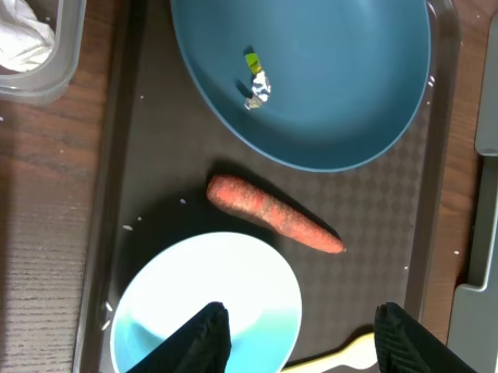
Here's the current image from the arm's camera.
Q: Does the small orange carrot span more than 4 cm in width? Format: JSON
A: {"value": false}
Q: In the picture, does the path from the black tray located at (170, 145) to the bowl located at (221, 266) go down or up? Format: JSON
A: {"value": "down"}
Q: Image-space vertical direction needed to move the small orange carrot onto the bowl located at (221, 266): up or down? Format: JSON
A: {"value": "down"}
